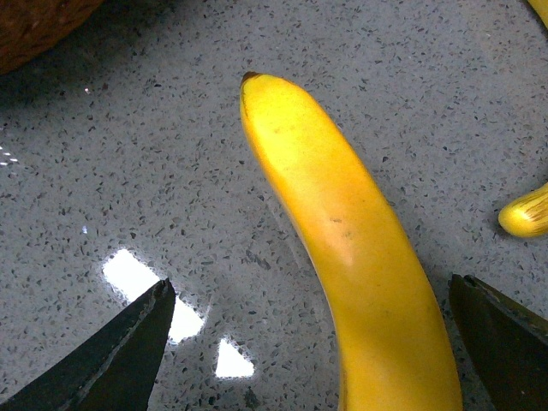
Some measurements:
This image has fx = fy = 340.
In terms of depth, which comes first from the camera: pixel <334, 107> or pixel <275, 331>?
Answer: Looks like pixel <275, 331>.
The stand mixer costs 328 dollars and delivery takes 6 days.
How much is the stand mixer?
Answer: 328 dollars
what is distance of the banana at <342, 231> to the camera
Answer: 106 mm.
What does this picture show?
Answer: A long, curved yellow fruit that looks like a banana lies on a shiny, speckled grey surface, with dark gripper fingers at the bottom, a brown rounded object in one corner and other yellow things at the right edge.
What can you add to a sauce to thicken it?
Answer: Cornstarch mixed with cold water
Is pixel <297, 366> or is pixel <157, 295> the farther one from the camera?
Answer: The more distant is pixel <297, 366>.
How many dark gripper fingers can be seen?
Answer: There are two dark gripper fingers.
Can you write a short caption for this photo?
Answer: A gripper reaches over a yellow fruit on a speckled grey counter.
